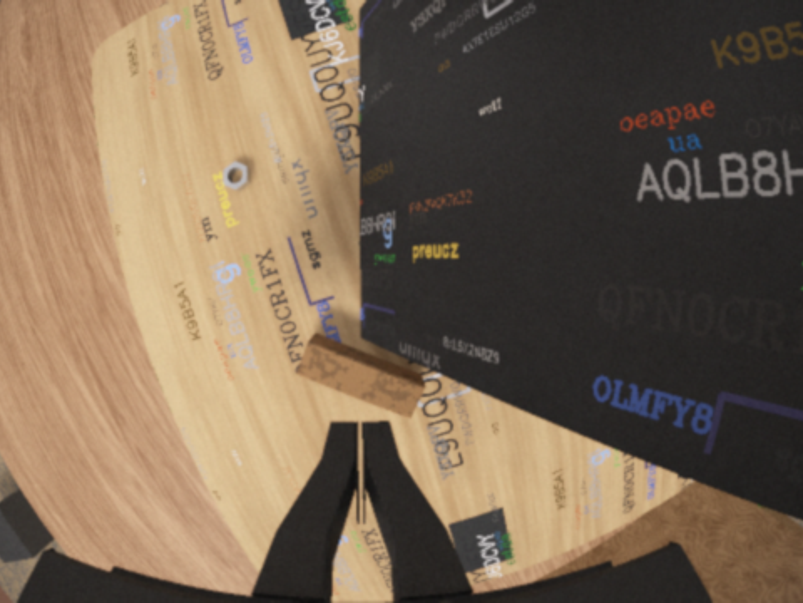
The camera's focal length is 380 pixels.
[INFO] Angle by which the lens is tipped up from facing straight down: 7°
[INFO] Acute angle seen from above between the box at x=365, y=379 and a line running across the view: 22°
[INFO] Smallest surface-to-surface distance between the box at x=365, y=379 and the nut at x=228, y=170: 8.1 centimetres
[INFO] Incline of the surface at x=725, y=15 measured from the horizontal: 63°
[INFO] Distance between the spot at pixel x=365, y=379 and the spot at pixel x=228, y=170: 12.1 centimetres
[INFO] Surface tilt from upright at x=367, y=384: 90°
